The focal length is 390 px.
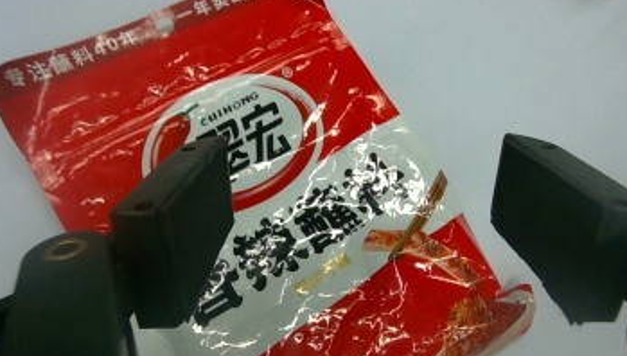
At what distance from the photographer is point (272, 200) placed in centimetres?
17.6

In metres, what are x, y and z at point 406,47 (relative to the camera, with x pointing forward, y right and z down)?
(0.214, 0.052, -0.073)

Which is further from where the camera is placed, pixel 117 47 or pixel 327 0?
pixel 327 0

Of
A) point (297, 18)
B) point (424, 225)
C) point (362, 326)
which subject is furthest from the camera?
point (297, 18)

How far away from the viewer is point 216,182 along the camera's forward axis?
0.314 ft

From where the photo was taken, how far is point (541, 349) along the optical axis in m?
0.17

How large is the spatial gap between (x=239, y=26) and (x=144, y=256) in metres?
0.15

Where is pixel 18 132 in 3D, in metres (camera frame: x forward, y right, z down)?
(0.166, -0.120, -0.019)

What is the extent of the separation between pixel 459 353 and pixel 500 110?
0.423 ft

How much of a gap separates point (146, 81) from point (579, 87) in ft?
0.76

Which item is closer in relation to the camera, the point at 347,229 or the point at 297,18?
the point at 347,229

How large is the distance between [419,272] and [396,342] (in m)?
0.03

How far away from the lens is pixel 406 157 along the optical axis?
0.611ft

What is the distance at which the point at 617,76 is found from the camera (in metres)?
0.22

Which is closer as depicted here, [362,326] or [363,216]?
[362,326]

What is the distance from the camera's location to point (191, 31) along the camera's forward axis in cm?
18.8

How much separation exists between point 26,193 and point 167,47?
0.287ft

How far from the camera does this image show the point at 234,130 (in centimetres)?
18.5

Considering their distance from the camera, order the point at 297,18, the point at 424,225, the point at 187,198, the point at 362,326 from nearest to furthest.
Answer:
the point at 187,198, the point at 362,326, the point at 424,225, the point at 297,18

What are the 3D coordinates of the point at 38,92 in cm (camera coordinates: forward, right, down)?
(16.9, -11.5, -3.6)

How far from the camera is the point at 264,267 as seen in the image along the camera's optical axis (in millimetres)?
161

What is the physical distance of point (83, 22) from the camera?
203 millimetres

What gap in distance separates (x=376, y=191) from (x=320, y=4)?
0.344ft
